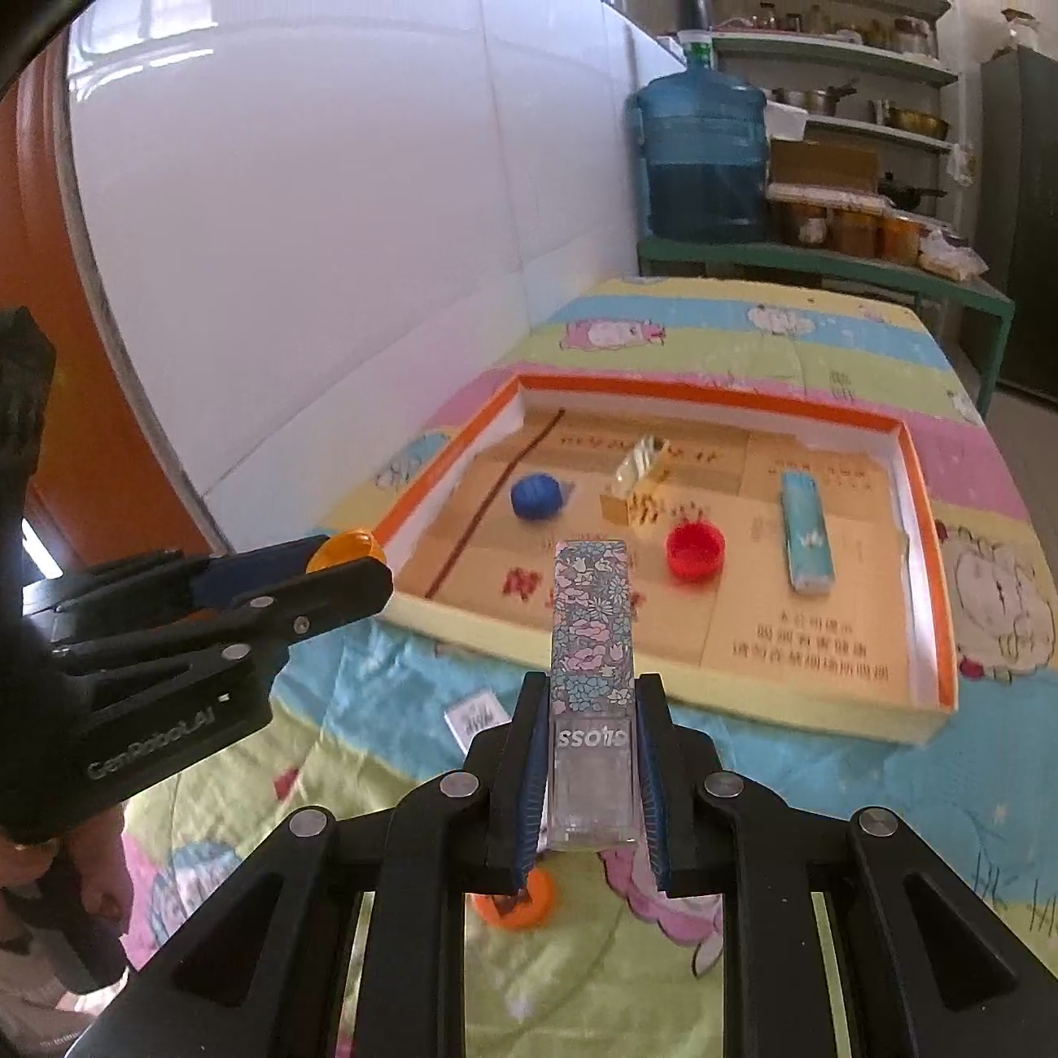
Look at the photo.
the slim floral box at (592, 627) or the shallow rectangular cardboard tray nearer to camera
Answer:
slim floral box
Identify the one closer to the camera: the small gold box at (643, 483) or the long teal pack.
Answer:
long teal pack
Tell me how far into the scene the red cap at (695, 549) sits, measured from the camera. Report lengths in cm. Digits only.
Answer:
26.5
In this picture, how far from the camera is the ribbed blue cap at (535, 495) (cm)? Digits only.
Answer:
29.2
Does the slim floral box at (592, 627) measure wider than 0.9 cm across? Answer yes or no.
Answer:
yes
